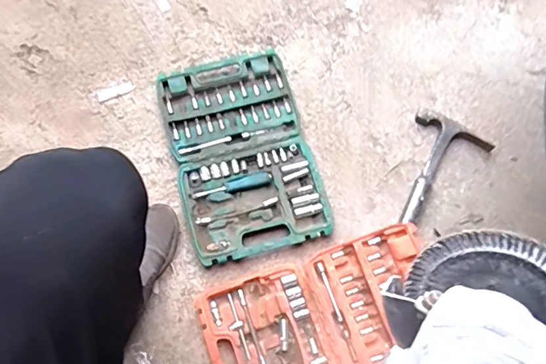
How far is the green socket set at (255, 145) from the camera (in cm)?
90.1
